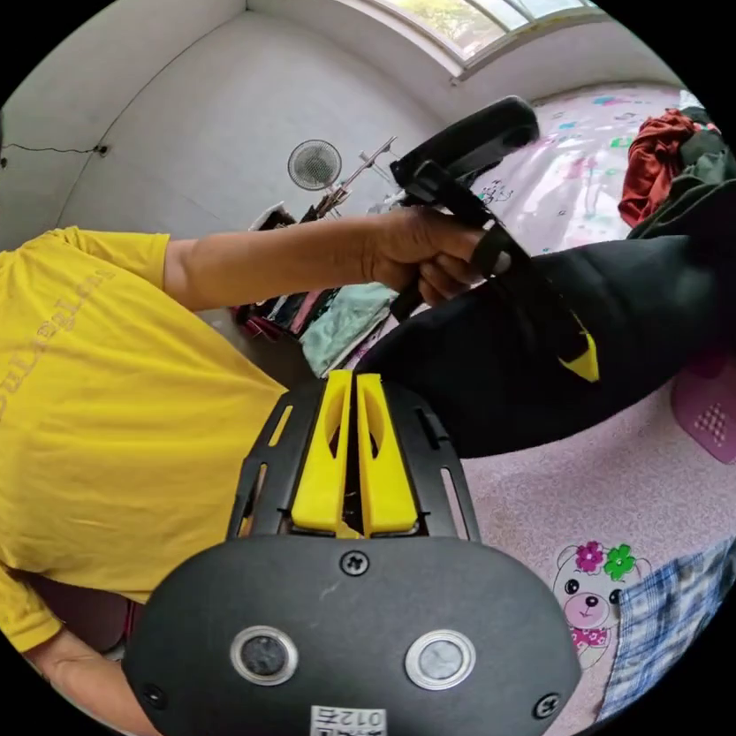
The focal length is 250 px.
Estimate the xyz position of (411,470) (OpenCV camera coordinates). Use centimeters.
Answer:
(1.4, 3.1, 7.2)

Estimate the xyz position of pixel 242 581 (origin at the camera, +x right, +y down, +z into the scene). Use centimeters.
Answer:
(-2.5, 4.4, 3.5)

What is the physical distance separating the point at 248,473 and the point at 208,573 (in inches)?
1.32

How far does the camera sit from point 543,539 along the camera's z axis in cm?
15.9

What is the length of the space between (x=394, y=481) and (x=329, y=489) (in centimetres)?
1.9

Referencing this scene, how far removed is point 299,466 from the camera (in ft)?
0.23

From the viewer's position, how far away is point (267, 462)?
7.0 cm

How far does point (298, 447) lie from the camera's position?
0.08 metres

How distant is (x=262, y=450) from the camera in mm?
73

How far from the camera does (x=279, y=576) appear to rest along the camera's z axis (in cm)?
3.8

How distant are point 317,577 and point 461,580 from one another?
0.03 metres

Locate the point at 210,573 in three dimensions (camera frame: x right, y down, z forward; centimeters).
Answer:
(-3.3, 4.4, 3.5)

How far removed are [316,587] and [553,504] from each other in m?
0.24

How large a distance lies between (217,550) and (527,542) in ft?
0.83

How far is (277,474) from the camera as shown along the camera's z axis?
66 millimetres

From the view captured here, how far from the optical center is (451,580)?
40mm

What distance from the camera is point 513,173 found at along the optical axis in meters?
0.46
